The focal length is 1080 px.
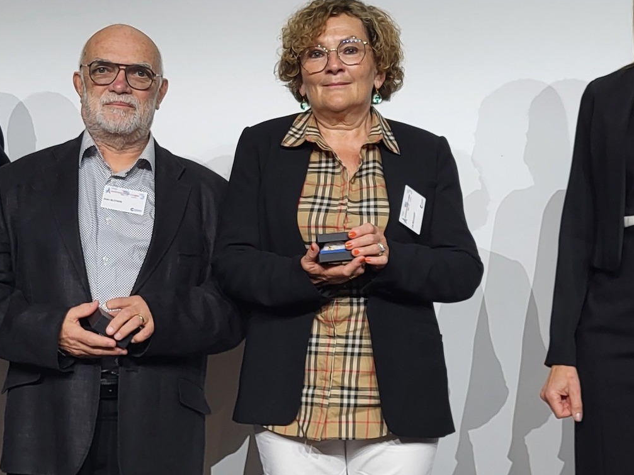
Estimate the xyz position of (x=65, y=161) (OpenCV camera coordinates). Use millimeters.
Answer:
(-551, -167, 2378)

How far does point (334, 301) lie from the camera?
2.25 metres

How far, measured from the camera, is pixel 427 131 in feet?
8.43

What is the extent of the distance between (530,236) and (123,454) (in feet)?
4.47

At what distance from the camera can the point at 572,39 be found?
10.0 ft

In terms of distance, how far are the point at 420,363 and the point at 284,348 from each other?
0.28m

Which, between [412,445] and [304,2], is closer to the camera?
[412,445]

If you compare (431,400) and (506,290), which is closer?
(431,400)

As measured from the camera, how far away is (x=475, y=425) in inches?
119

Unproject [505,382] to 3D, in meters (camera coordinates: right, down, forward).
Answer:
(0.53, 0.41, 3.02)

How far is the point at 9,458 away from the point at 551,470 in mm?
1527

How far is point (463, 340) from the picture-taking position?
302cm

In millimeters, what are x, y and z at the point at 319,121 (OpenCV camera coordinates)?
(6, -253, 2376)

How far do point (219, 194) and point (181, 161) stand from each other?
0.37 feet

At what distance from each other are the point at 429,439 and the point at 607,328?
0.43 meters

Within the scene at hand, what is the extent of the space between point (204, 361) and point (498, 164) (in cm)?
112

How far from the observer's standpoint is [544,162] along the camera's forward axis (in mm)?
3038

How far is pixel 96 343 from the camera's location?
216 cm

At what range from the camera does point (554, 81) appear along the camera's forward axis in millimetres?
3055

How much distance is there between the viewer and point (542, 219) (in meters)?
3.03

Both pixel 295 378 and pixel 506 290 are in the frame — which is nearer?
pixel 295 378
